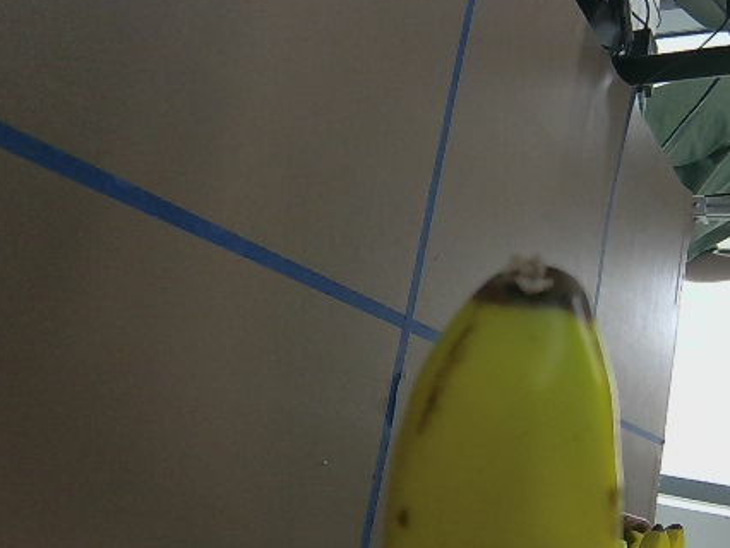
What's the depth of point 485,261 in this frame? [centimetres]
Approx. 68.8 centimetres
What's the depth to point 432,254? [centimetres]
Approx. 61.3 centimetres
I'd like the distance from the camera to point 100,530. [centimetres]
Approx. 37.6 centimetres
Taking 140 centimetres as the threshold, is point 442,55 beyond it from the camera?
No
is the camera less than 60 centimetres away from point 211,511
Yes
